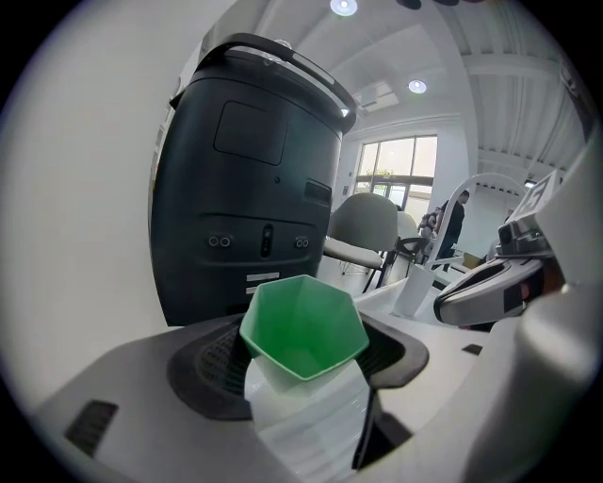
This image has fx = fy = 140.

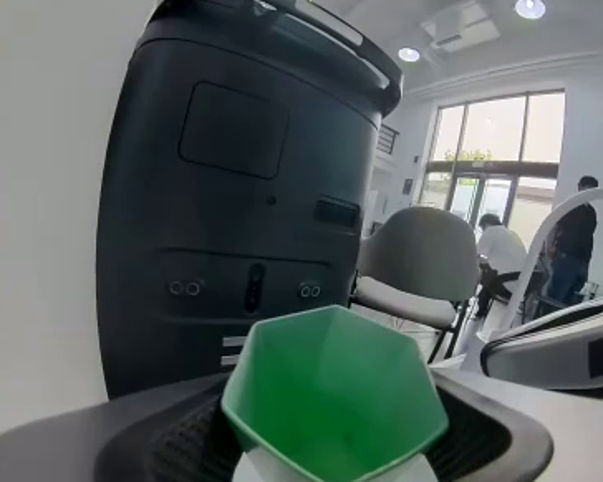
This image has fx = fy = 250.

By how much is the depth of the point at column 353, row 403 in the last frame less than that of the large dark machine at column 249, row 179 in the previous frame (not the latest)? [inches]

7

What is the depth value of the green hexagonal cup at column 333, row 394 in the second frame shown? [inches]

4

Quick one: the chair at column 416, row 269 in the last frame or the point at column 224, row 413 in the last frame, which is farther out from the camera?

chair at column 416, row 269 in the last frame

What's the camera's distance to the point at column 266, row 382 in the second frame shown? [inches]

4

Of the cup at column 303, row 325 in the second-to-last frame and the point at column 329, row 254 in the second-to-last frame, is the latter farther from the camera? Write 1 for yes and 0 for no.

1

